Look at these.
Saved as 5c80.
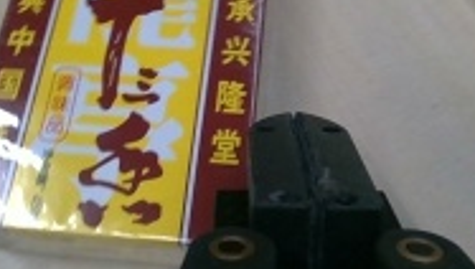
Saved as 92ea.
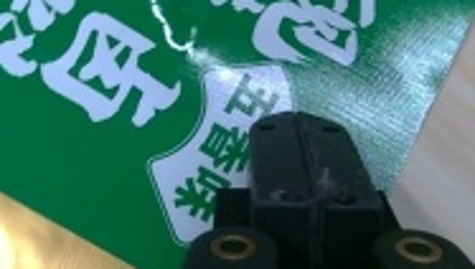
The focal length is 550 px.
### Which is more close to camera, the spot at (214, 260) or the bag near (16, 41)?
The spot at (214, 260)

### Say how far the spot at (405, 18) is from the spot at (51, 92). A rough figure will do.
9 centimeters

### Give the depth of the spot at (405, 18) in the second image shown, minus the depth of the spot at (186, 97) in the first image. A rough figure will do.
3 centimeters

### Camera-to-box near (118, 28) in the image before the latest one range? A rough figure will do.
13 centimeters

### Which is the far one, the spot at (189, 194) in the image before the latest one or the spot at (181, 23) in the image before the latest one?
The spot at (181, 23) in the image before the latest one

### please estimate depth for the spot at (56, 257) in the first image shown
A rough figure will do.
13 centimeters

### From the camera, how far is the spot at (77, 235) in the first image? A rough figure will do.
11 centimeters

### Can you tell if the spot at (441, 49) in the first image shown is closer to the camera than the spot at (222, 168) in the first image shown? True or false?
False

